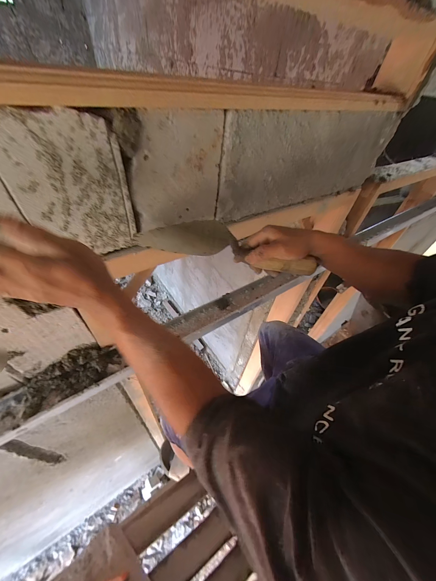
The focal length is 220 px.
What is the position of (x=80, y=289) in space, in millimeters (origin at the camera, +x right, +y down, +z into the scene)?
(-144, -1, 229)

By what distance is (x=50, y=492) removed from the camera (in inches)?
33.68

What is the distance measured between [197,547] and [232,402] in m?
0.400

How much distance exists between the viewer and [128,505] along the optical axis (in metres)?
1.624

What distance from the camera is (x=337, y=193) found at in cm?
66.4

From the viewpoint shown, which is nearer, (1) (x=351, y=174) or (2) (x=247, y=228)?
(2) (x=247, y=228)

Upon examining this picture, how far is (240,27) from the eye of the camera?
935 mm

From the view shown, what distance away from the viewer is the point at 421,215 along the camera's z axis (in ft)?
3.751

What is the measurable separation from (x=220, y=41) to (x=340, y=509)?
146.4cm

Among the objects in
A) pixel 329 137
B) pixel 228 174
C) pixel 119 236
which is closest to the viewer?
pixel 119 236

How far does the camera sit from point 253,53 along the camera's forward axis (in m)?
0.849

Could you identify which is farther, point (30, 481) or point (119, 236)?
point (30, 481)

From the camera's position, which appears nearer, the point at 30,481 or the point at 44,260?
the point at 44,260

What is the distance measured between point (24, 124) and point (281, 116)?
378 millimetres

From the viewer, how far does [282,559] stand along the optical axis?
143 mm

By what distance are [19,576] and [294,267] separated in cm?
239.8

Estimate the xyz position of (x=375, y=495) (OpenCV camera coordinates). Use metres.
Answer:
(0.097, 0.126, 0.134)

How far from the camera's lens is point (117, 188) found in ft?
1.040

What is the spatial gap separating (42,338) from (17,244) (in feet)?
0.956

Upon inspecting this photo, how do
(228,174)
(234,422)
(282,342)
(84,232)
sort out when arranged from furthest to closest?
(282,342) → (228,174) → (84,232) → (234,422)

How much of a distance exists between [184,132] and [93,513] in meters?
2.318

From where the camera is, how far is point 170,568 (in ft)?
1.280

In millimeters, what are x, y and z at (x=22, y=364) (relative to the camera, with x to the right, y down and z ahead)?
(-368, 139, 410)
